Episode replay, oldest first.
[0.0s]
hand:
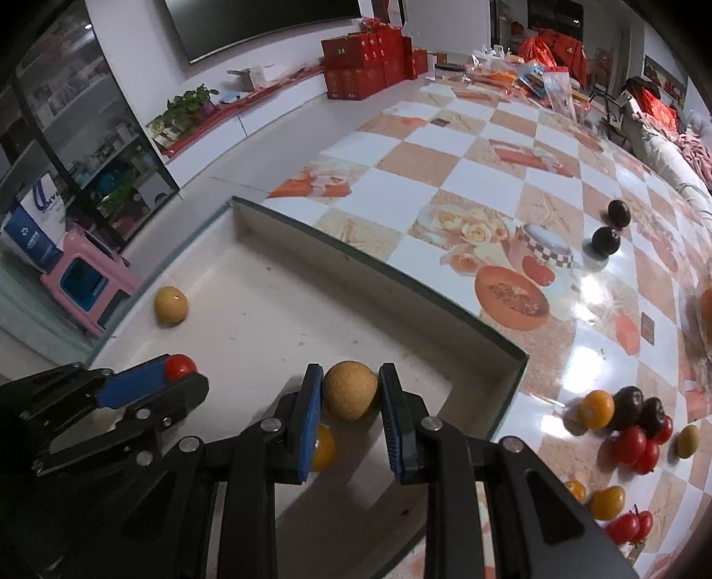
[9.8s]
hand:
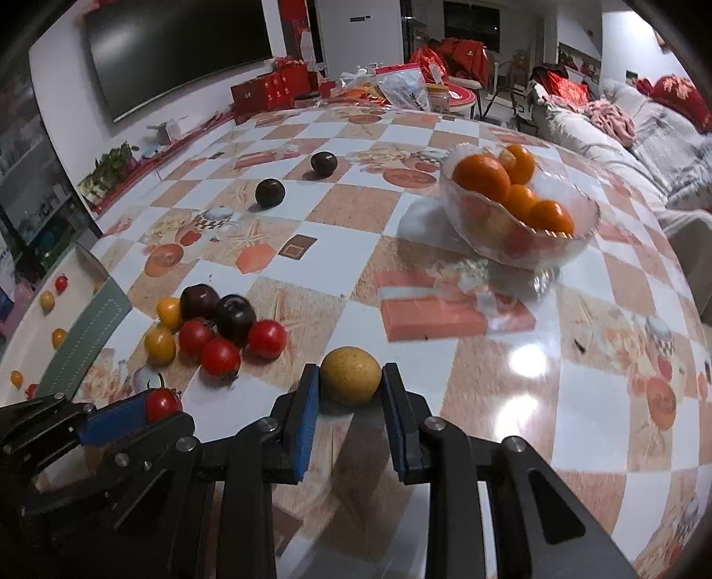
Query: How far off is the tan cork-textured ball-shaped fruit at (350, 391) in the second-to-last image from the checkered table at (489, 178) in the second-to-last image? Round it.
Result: roughly 22 cm
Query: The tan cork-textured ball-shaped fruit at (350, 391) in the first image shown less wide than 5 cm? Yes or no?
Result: Yes.
